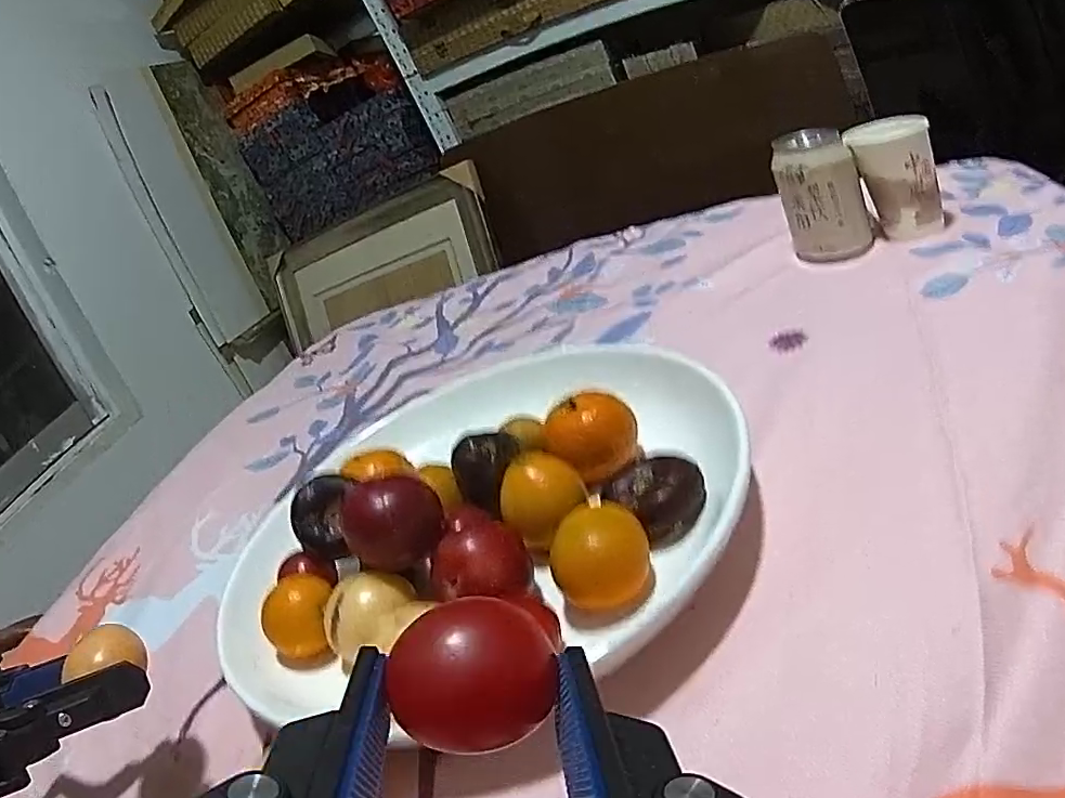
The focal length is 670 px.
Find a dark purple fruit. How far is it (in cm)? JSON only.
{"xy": [315, 510], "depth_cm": 30.6}
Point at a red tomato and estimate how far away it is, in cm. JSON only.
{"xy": [471, 677], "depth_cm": 11.3}
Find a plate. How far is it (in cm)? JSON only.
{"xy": [688, 413], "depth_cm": 29.6}
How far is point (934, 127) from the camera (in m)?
0.851
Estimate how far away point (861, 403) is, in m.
0.278
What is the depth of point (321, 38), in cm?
158.1
